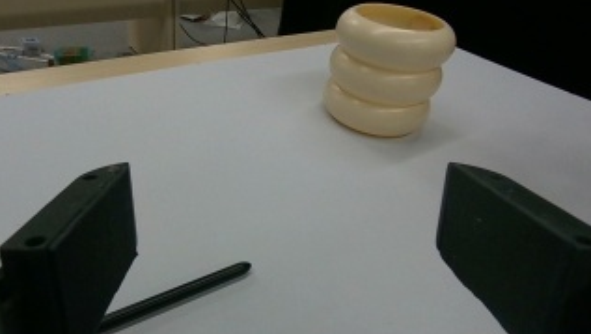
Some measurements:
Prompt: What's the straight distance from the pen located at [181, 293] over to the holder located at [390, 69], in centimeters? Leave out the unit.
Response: 24.2

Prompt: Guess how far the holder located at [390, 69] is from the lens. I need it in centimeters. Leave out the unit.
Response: 34.3

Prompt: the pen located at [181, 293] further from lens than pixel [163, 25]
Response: no

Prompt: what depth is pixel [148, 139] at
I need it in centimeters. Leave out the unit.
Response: 32.3

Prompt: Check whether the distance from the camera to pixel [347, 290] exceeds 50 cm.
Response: no

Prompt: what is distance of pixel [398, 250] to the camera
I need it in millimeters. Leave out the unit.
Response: 270

